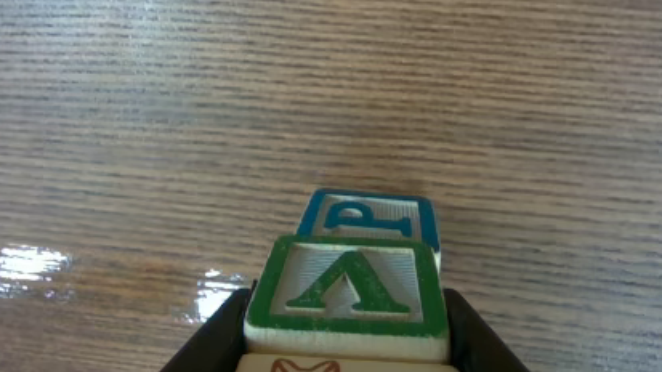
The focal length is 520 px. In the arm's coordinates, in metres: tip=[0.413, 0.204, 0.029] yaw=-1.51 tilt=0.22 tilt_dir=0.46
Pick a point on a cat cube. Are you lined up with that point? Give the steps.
Cat cube: pixel (348, 295)
Spot straight below the gripper: (344, 314)
Error right in the image ≈ 0.002 m
Error up in the image ≈ 0.009 m
Image right, in the arm's axes = (cos(yaw), sin(yaw)) = (cos(-1.51), sin(-1.51)) = (0.061, -0.998)
Image up, in the arm's axes = (-sin(yaw), cos(yaw)) = (0.998, 0.061)
Move = error right · image right + error up · image up = 0.002 · (0.061, -0.998) + 0.009 · (0.998, 0.061) = (0.009, -0.001) m
Goal = tip + move = (0.413, 0.204) + (0.009, -0.001) = (0.422, 0.203) m
Length of the move = √(0.009² + (-0.001)²) = 0.009 m
Lined up (within 0.02 m)? 0.009 < 0.02, so yes
